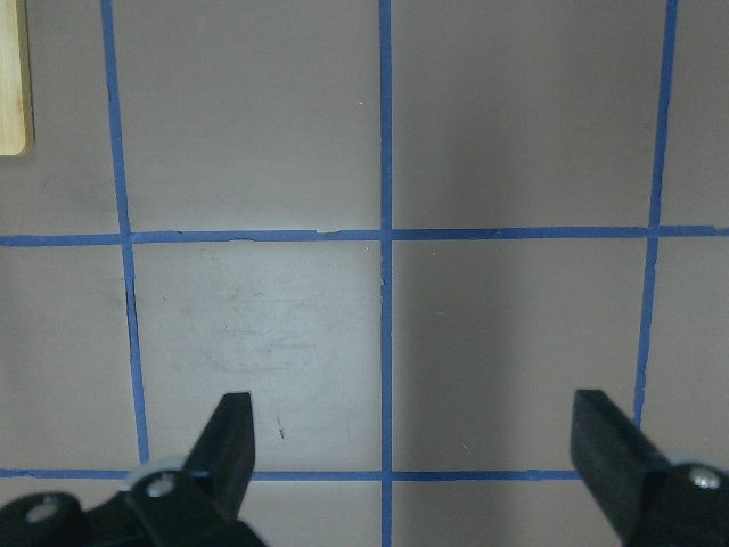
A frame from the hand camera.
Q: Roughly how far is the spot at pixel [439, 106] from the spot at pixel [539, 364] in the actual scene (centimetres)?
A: Roughly 25.2 centimetres
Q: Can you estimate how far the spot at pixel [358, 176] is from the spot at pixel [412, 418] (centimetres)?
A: Roughly 23.5 centimetres
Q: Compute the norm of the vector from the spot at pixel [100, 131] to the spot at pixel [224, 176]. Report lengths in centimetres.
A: Roughly 11.6 centimetres
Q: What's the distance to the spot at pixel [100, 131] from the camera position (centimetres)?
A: Roughly 47.0 centimetres
